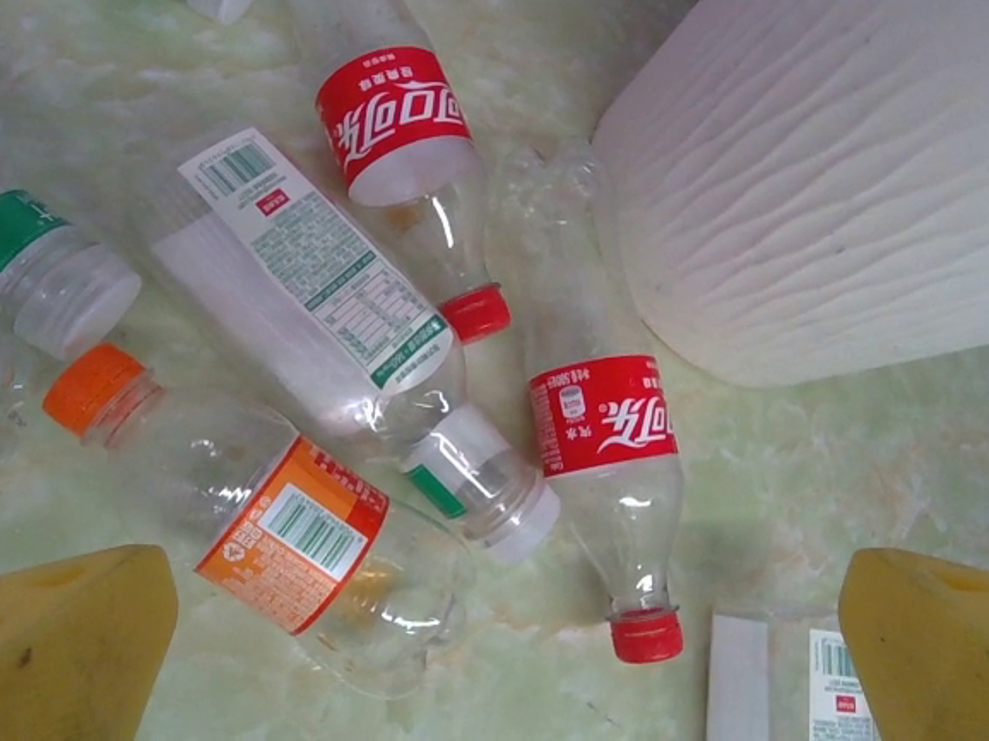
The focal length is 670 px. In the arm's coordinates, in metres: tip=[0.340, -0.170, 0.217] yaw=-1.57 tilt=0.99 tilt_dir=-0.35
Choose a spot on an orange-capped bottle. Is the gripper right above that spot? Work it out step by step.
Orange-capped bottle: at (274, 519)
Where the gripper would land: (299, 576)
Gap right in the image ≈ -0.010 m
Gap up in the image ≈ 0.017 m
Image right, in the arm's axes = (cos(yaw), sin(yaw)) = (cos(-1.57), sin(-1.57)) = (0.001, -1.000)
Image up, in the arm's axes = (-sin(yaw), cos(yaw)) = (1.000, 0.001)
Move = gap right × image right + gap up × image up = -0.010 × (0.001, -1.000) + 0.017 × (1.000, 0.001) = (0.017, 0.010) m
Target = tip + move = (0.340, -0.170) + (0.017, 0.010) = (0.357, -0.160) m
Length of the move = √(0.017² + 0.010²) = 0.01972 m
Lined up (within 0.02 m)? 0.01972 < 0.02, so yes
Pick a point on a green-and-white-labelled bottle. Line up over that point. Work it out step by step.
Green-and-white-labelled bottle: at (317, 288)
Where the gripper would land: (299, 576)
Gap right in the image ≈ -0.006 m, after correcting for the viewing angle (in raw pixels, the point is right of the landing spot)
Gap up in the image ≈ 0.100 m
Image right, in the arm's axes = (cos(yaw), sin(yaw)) = (cos(-1.57), sin(-1.57)) = (0.001, -1.000)
Image up, in the arm's axes = (-sin(yaw), cos(yaw)) = (1.000, 0.001)
Move = gap right × image right + gap up × image up = -0.006 × (0.001, -1.000) + 0.100 × (1.000, 0.001) = (0.100, 0.006) m
Target = tip + move = (0.340, -0.170) + (0.100, 0.006) = (0.440, -0.164) m
Length of the move = √(0.100² + 0.006²) = 0.100 m
Lined up already (within 0.02 m)? 0.100 ≥ 0.02, so no
